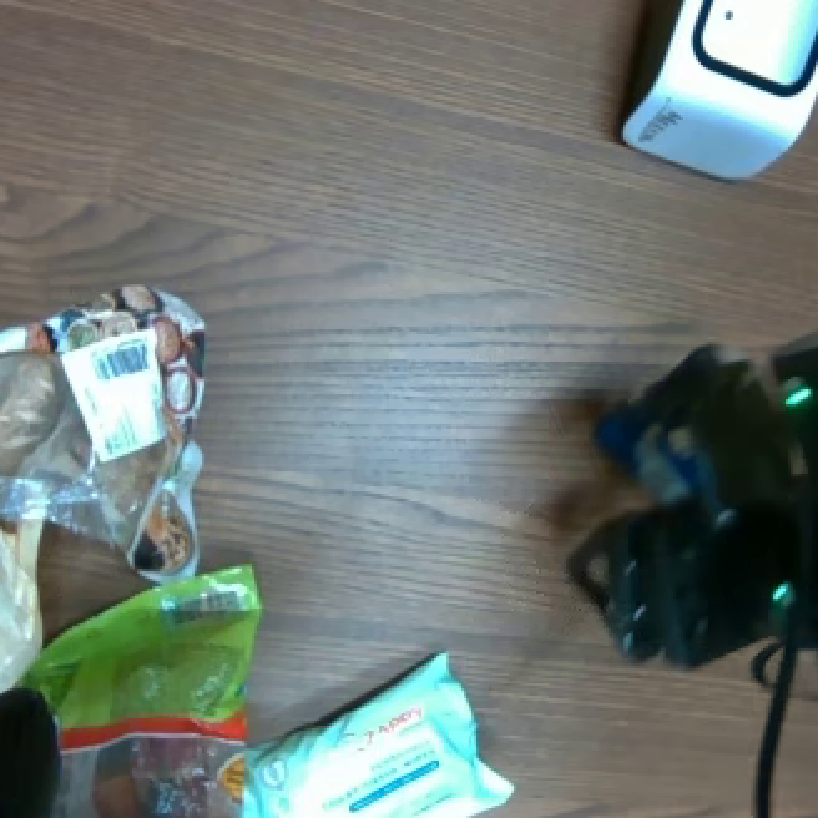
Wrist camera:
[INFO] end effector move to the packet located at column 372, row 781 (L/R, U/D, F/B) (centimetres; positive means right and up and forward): -4.9, -25.2, 21.8
